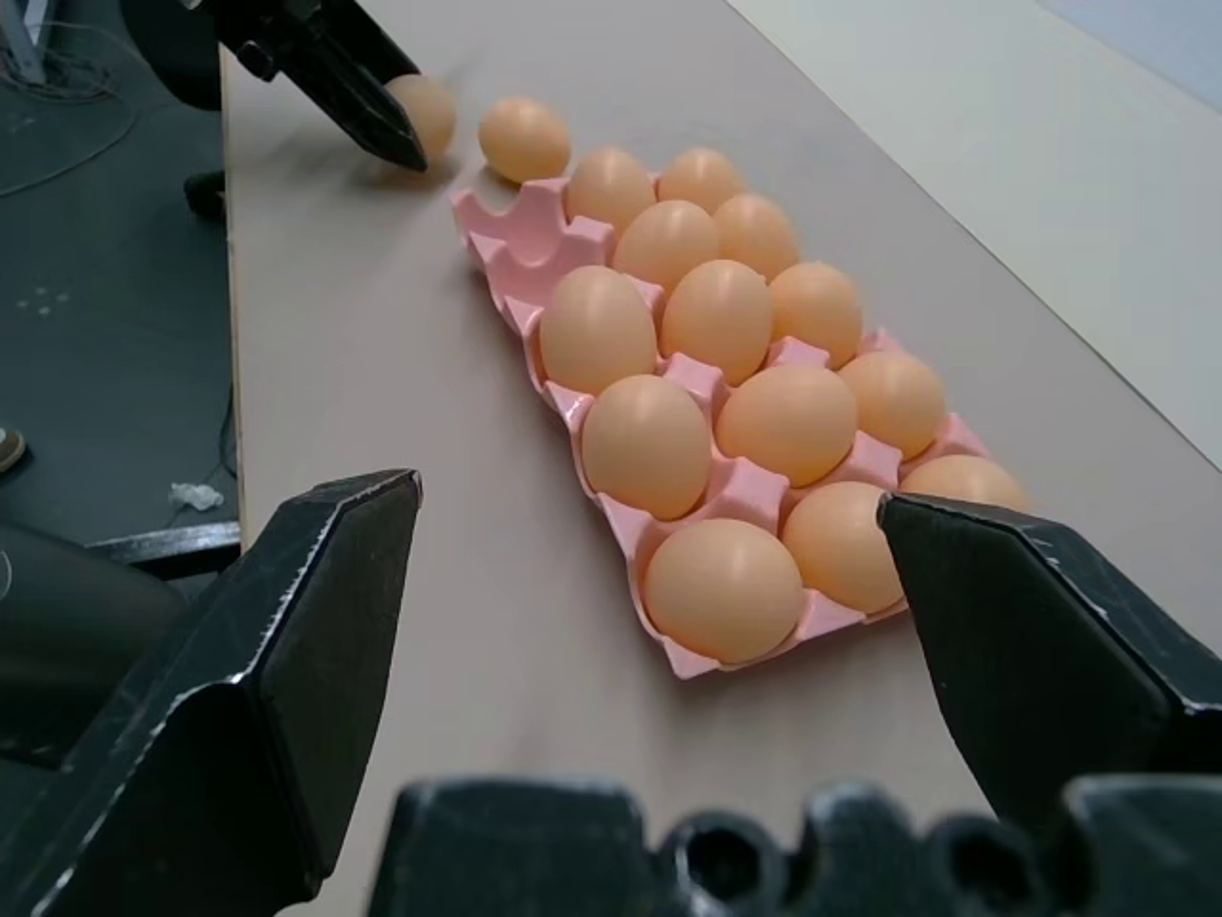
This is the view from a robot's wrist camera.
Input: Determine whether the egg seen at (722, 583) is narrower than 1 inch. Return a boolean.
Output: False
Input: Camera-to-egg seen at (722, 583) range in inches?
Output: 7.6
